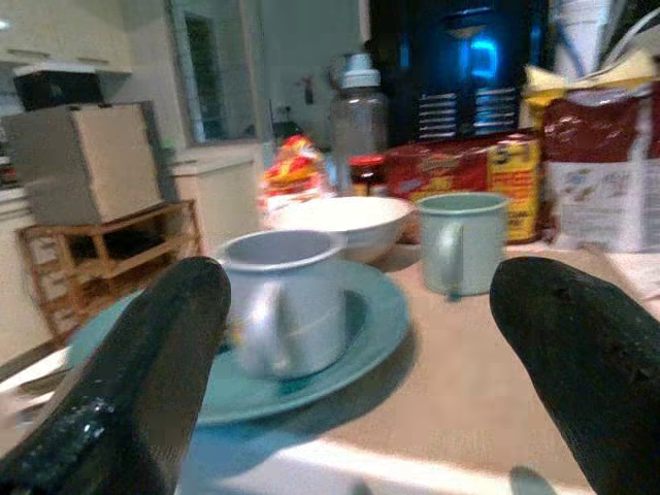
Operator: what depth is the spot at <476, 428> at
1. 5.8 centimeters 2. 43.1 centimeters 3. 11.3 centimeters 4. 22.0 centimeters
Robot: 4.
Operator: Do you think the spot at <258, 282> or the spot at <593, 52> is closer to the camera?
1. the spot at <593, 52> 2. the spot at <258, 282>
Robot: 2.
Operator: How far is the spot at <476, 428> from the spot at <593, 52>?
1. 60.9 centimeters 2. 13.4 centimeters 3. 28.5 centimeters 4. 129.9 centimeters
Robot: 1.
Operator: which of the spot at <464, 414> and the spot at <350, 77> does the camera see from farther away
1. the spot at <464, 414> 2. the spot at <350, 77>
Robot: 2.
Operator: In three-dimensional space, how far apart are the spot at <464, 414> and the spot at <350, 77>?
1. 51.2 centimeters 2. 187.1 centimeters 3. 97.9 centimeters
Robot: 1.
Operator: How much larger is the depth of the spot at <407, 410> than that of the spot at <227, 291>?
1. 6.7 centimeters 2. 13.5 centimeters
Robot: 2.
